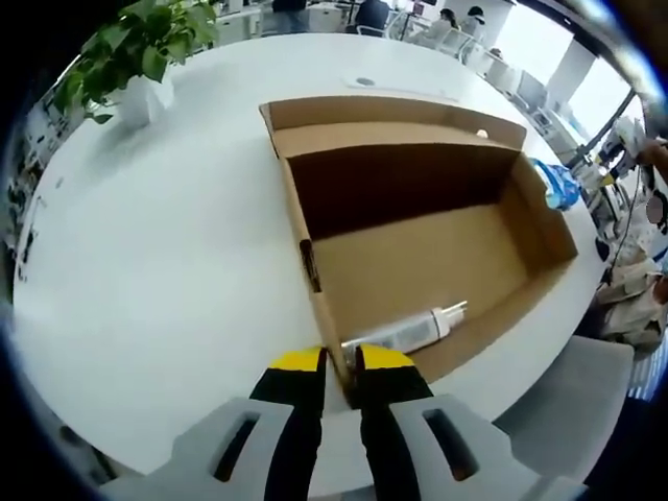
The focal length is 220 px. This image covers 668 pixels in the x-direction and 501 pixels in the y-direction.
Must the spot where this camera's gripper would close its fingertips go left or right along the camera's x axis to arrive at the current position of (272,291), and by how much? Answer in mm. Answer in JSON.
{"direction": "left", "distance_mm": 58}

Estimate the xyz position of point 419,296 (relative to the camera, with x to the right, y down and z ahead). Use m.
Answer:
(0.072, 0.045, 0.194)

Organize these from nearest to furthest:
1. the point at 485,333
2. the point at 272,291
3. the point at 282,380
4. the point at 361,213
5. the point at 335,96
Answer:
the point at 282,380, the point at 485,333, the point at 272,291, the point at 361,213, the point at 335,96

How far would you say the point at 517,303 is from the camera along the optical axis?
160 mm

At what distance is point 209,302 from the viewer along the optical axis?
0.567 ft

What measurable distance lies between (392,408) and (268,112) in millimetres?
294

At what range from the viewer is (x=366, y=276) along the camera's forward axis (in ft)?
0.644

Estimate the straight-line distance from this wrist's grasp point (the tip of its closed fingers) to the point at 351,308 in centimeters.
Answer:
6.0

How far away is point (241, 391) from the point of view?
146 mm

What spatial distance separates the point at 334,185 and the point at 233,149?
18.2cm

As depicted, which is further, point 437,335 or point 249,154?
point 249,154

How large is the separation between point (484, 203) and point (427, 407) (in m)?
0.289

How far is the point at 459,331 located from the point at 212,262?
235 mm

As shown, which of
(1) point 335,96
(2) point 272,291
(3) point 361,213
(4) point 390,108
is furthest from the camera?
(4) point 390,108

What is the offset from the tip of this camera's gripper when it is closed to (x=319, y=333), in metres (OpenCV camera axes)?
(-0.016, 0.021, 0.052)

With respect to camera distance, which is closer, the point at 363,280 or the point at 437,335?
the point at 437,335

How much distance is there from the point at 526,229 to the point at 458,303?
6.24 inches

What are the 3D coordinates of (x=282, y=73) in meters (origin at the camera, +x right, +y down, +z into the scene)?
(-0.129, -0.380, 0.354)

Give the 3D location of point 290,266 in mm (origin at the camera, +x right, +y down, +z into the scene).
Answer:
(-47, 16, 197)

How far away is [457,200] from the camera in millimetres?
247

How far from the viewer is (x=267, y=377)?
7.7 centimetres

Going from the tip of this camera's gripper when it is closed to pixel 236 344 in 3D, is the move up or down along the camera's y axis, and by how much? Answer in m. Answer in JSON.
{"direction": "down", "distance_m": 0.033}

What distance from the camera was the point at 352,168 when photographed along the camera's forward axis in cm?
15.5

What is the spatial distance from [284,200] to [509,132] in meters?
0.313

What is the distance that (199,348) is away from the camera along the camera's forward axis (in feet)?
0.508

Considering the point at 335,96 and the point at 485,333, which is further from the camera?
the point at 335,96

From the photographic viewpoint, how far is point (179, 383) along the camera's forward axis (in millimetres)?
136
